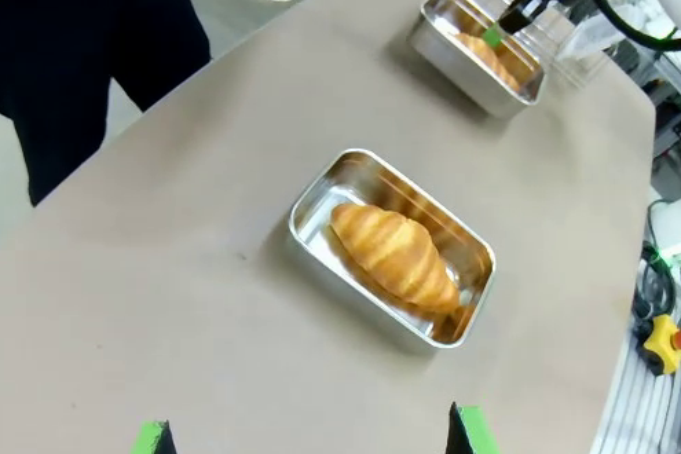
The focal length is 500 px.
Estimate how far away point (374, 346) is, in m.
0.442
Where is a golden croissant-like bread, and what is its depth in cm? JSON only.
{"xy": [391, 245], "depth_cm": 43.8}
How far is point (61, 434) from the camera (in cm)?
34.0
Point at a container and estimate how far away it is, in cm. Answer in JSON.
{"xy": [361, 179], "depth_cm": 46.6}
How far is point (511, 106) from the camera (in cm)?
55.8
